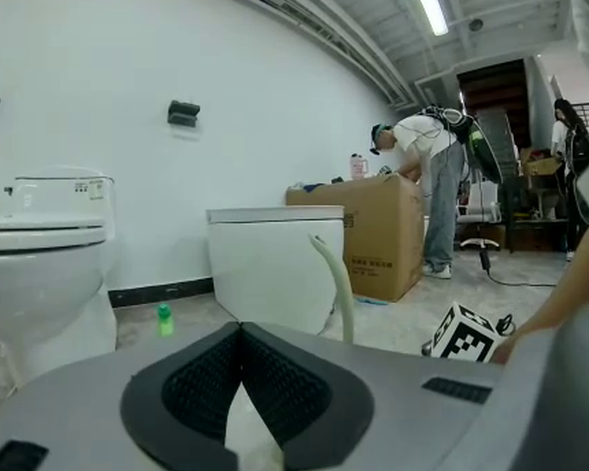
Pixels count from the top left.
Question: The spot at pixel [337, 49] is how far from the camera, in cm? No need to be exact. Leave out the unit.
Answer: 204

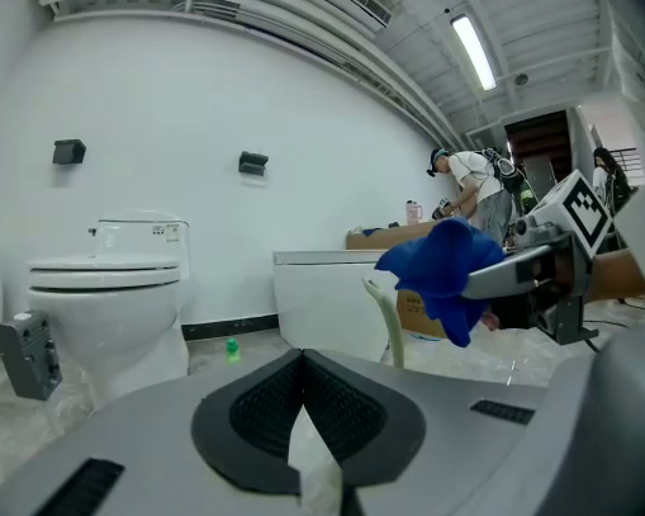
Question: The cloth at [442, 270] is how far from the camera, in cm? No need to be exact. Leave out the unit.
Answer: 17

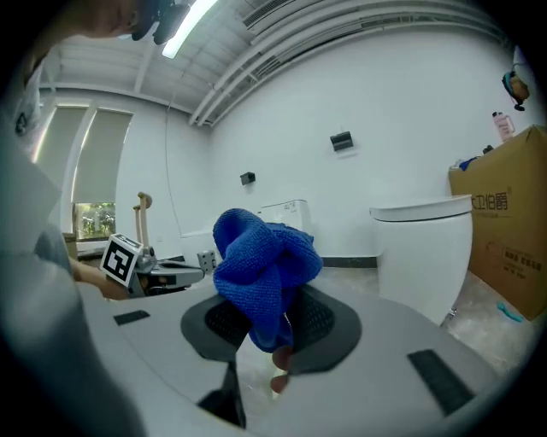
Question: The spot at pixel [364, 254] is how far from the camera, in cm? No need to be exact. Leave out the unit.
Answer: 91

